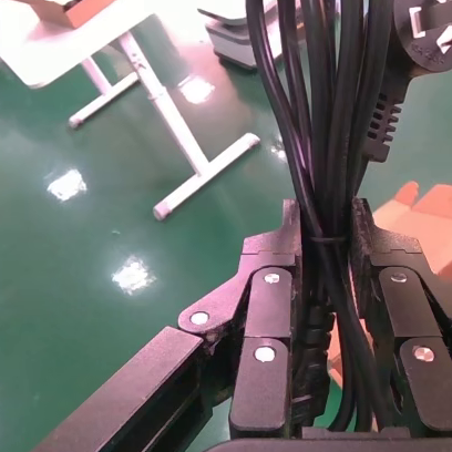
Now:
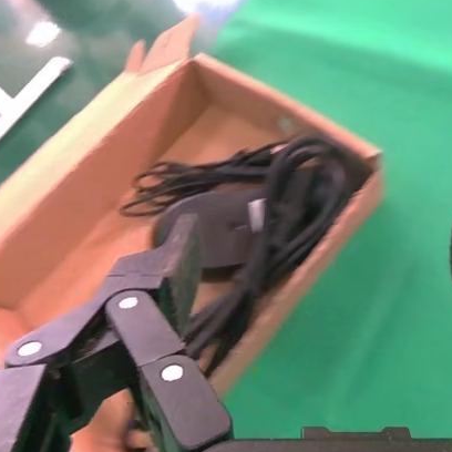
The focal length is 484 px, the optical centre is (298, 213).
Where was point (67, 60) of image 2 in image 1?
[256, 137]
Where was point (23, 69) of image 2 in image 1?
[217, 137]
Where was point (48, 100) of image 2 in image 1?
[235, 167]
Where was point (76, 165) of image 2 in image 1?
hidden
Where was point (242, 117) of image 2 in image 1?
out of view
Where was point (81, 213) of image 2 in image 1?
hidden
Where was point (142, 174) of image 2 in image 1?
hidden
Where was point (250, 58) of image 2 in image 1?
out of view
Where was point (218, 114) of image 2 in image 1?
out of view
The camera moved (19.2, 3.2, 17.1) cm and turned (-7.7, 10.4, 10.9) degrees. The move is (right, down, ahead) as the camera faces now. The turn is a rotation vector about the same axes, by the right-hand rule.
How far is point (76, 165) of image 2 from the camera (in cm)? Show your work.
In image 1: hidden, so can't triangulate
Depth ~ 34.3 cm
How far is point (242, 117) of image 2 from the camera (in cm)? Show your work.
In image 1: out of view, so can't triangulate
Depth ~ 38.7 cm
